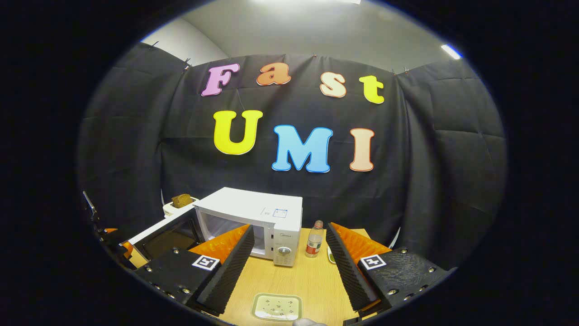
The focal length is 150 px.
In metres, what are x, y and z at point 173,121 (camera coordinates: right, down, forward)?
(-0.884, -0.381, 0.781)

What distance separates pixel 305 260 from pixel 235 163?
72.7 centimetres

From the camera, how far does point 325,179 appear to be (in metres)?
0.840

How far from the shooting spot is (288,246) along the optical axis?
0.393 meters

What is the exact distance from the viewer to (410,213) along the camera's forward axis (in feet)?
2.038

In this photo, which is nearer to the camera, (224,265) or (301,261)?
(224,265)

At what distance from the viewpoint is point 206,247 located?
3.30 inches

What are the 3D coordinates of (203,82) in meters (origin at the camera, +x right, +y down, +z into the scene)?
(-0.674, -0.735, 0.798)

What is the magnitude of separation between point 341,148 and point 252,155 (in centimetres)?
54.2

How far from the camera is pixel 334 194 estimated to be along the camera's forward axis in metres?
0.836

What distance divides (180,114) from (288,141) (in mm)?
859

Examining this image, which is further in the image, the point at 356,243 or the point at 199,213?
the point at 199,213

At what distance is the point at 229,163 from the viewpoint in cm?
87.2

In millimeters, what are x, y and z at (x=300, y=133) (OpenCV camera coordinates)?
(61, -216, 838)

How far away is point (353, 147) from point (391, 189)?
41.7 centimetres

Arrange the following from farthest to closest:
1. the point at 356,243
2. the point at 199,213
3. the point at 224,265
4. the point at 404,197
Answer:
the point at 404,197
the point at 199,213
the point at 356,243
the point at 224,265

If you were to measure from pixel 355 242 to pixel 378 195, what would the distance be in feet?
2.875

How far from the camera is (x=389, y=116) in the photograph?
0.774 metres

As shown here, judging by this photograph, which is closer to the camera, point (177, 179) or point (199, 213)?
point (199, 213)

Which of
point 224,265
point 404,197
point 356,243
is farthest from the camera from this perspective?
point 404,197

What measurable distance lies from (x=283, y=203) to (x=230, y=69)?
112.3 centimetres

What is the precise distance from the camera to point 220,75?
801 mm

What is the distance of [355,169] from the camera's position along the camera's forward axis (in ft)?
2.690
